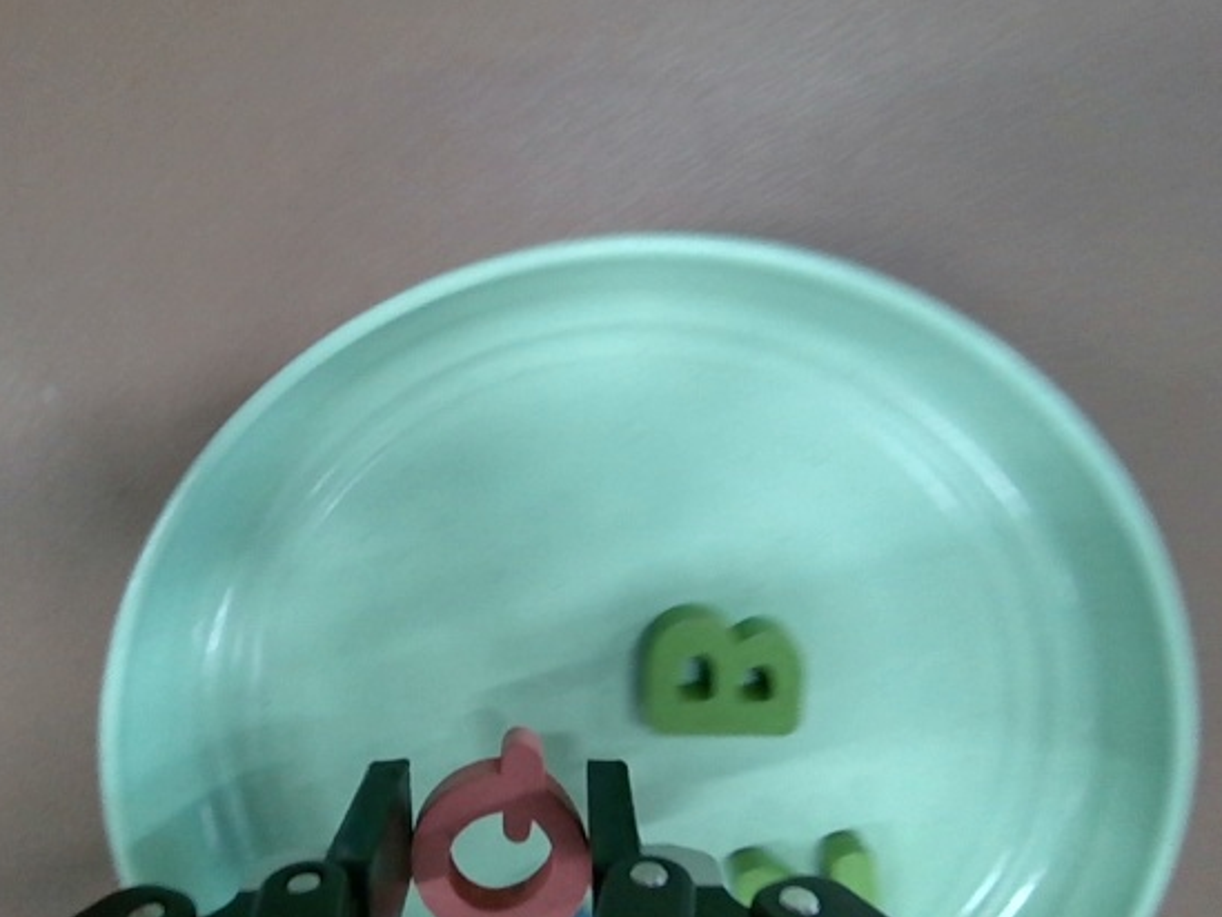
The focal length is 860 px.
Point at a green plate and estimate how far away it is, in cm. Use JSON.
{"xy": [421, 555], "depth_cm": 16.9}
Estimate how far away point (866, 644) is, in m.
0.173
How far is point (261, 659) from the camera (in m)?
0.170
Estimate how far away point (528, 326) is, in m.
0.151
